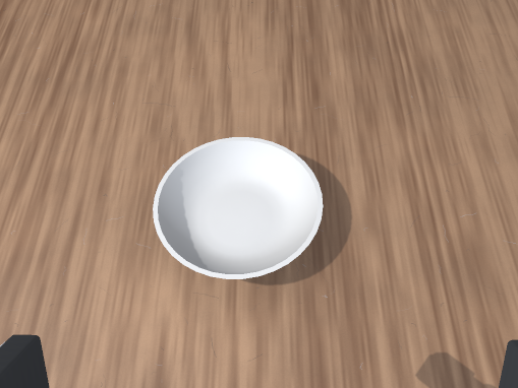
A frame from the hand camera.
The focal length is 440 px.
The bowl @ (237,207): left or right of the hand?
Left

Does the point at (339,205) lie left or right of the jaws?
Right

After a 39cm push forward along its pointing axis, is the end effector still shy of the bowl @ (237,207)? (Y/N)
N

How far in the gripper's pointing direction does the point at (339,205) lie beyond the fingertips?
~20.3cm

Which way should I jog the tool to line it up with the point at (156,268), left or right?
Left

How far to go forward till I'm level with the point at (156,268)?
~16.8cm

